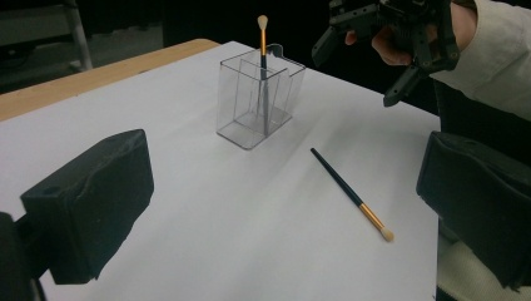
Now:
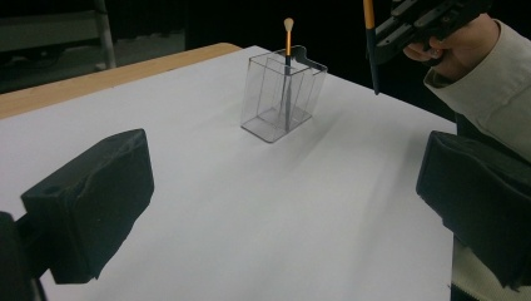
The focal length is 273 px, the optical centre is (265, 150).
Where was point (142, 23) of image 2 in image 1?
[117, 16]
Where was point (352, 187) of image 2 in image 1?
[335, 193]
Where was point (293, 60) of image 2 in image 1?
[270, 57]
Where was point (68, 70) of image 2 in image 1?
[40, 70]
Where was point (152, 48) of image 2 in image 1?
[129, 42]
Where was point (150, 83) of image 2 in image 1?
[120, 88]
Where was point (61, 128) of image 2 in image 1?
[17, 146]
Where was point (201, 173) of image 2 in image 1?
[174, 188]
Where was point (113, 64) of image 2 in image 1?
[88, 62]
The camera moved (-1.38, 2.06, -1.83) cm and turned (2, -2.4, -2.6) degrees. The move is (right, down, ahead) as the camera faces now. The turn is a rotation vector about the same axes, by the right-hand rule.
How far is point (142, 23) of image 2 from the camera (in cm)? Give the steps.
In image 1: (117, 16)
Lens distortion: small
Corrected for the turn = (117, 16) rotated by (-2, 2.4, 2.6) degrees = (139, 24)
Shift in x = 139 - 142 = -3 px, too small to triangulate
Depth by eye: about 237.7 cm
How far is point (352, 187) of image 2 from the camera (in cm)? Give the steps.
In image 1: (335, 193)
Lens distortion: small
Corrected for the turn = (335, 193) rotated by (-2, 2.4, 2.6) degrees = (346, 207)
Shift in y = 207 - 187 = 20 px
Pixels from centre = 207 - 150 = 57 px
Depth = (focal length * move down - pixels from centre * move ahead) / shift = (273 * 2.06 - 57 * (-1.83)) / 20 = (562.38 - (-104.31)) / 20 = 666.69 / 20 = 33.3 cm
